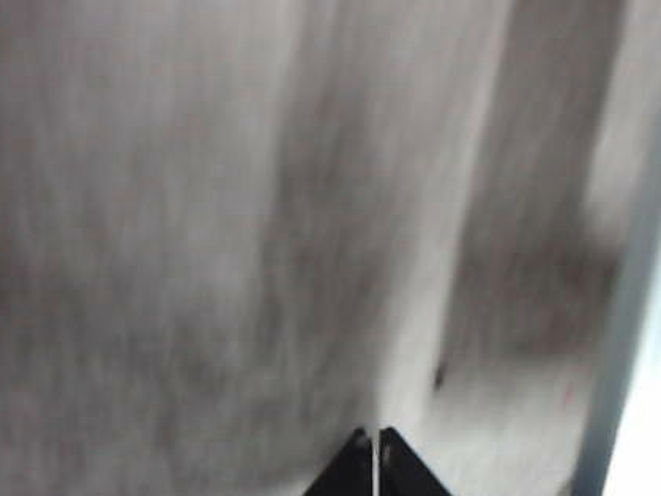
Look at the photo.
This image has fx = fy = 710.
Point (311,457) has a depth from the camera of 5.0 in.
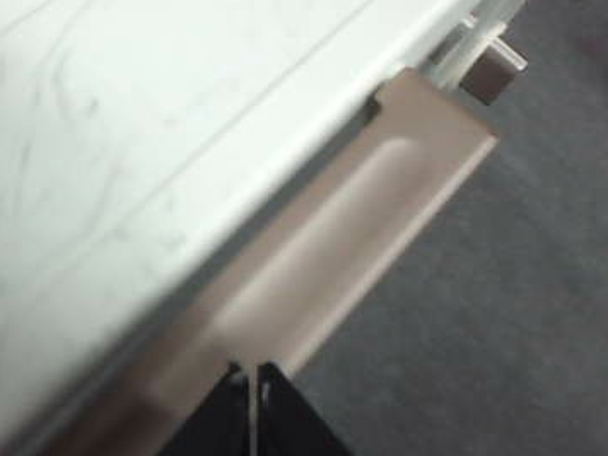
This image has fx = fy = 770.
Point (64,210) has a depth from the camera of 5.2 in.
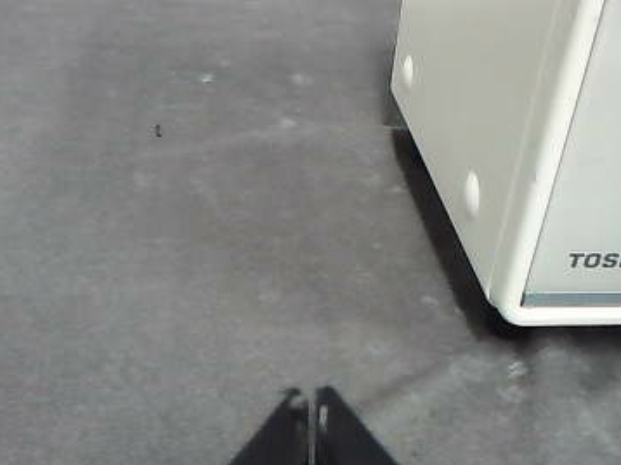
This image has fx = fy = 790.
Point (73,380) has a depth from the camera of 11.2 in.
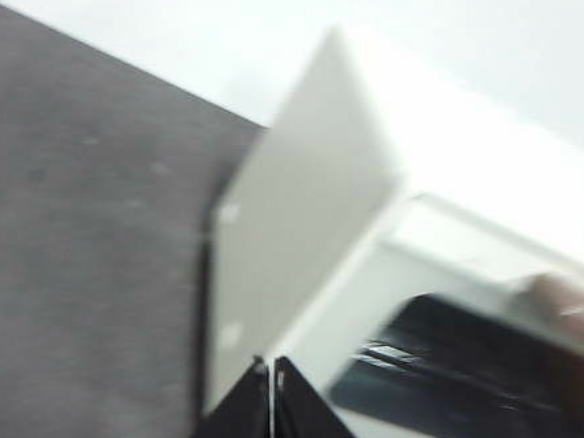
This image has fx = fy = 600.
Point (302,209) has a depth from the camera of 12.4 in.
